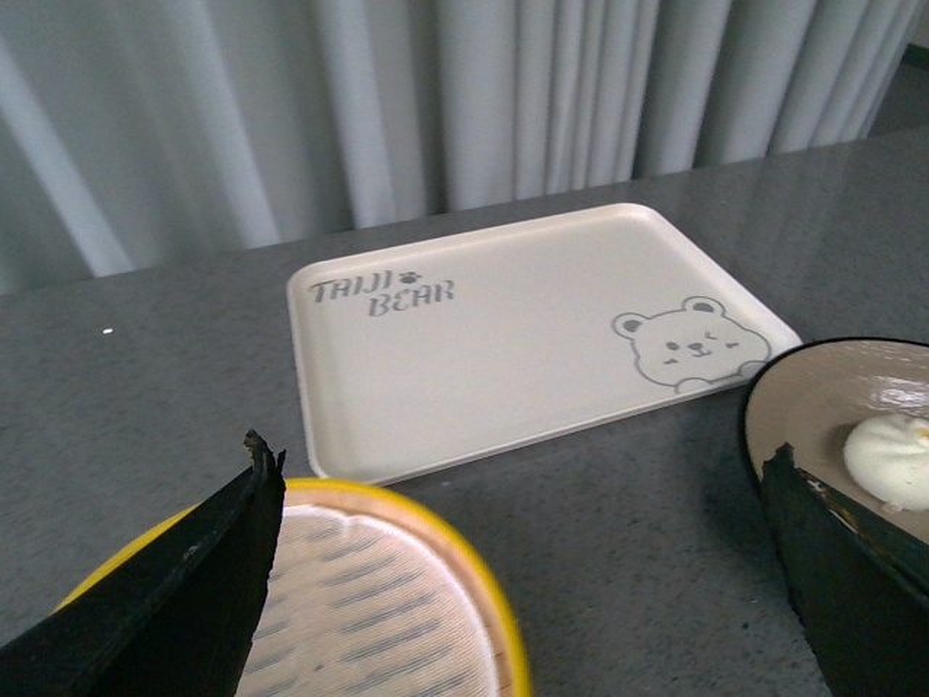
Operator: How far should the hand move laterally to line up with the tray at [456, 349]? In mm, please. A rough figure will do. Don't use digits.
Robot: Left by fifteen millimetres
Operator: For this image, determine the depth of the tray at [456, 349]. In mm, please. A rough figure will do. Don't use digits.
Robot: Four hundred eighty-six millimetres
